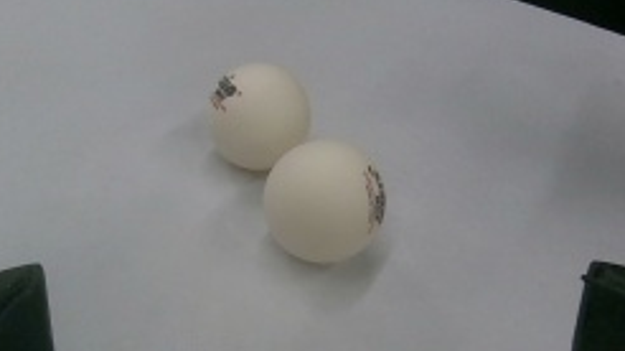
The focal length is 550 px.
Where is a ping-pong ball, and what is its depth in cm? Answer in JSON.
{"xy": [323, 199], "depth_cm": 16.4}
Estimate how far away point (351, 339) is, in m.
0.171
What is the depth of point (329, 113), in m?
0.261
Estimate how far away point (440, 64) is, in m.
0.315
